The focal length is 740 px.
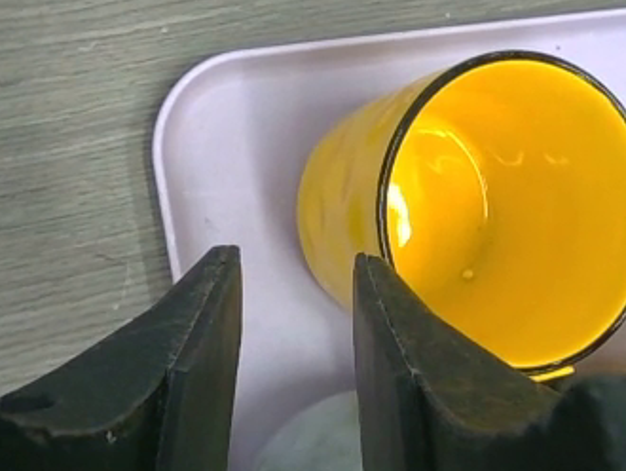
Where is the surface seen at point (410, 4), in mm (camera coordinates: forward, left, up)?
(285, -38, 90)

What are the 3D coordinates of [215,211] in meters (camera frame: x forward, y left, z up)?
(0.259, 0.034, 0.009)

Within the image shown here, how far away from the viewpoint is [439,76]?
7.56 inches

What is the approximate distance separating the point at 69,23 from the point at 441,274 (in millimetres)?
159

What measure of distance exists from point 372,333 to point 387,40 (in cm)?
18.6

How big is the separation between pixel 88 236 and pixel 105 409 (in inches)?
7.33

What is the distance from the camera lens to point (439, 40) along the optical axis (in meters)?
0.278

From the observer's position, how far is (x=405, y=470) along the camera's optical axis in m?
0.072

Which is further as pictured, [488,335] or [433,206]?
[433,206]

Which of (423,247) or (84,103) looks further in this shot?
(423,247)

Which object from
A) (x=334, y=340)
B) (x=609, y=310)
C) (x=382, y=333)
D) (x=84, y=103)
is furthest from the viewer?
(x=334, y=340)

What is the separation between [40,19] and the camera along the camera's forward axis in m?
0.241

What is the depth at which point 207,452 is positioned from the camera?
9.9 centimetres

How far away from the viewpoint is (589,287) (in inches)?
8.83

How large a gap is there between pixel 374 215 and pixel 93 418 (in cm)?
12.8

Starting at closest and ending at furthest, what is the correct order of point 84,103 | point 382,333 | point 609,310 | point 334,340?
1. point 382,333
2. point 609,310
3. point 84,103
4. point 334,340

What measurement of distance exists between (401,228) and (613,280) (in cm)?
7.9

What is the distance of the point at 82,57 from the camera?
0.246m

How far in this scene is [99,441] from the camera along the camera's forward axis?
4.8cm

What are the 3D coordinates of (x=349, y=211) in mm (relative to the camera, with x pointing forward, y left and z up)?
(206, -10, 7)

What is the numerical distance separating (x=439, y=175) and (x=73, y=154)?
5.15 inches

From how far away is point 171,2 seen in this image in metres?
0.255

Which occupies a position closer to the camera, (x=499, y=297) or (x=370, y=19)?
(x=499, y=297)
